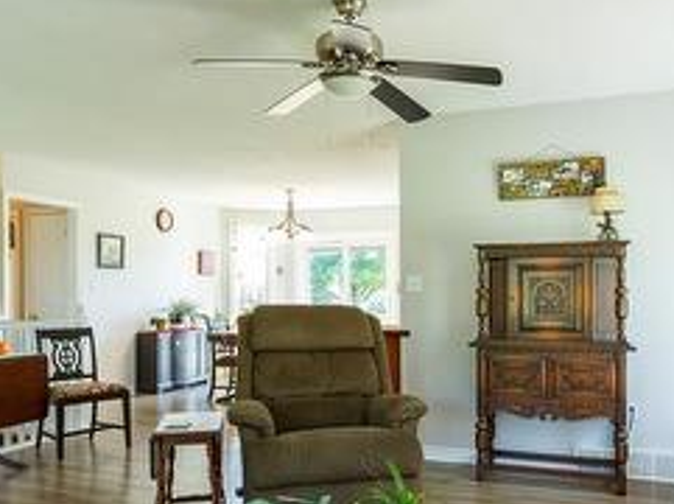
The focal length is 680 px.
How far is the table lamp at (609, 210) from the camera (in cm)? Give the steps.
Opposite edges: (607, 185), (607, 240)
Real size ~ 31.4 cm
Apparent size = 240 - 185 = 55 px
Distance from the camera = focal length * real size / apparent size = 680 * 31.4 / 55 = 388.2 cm
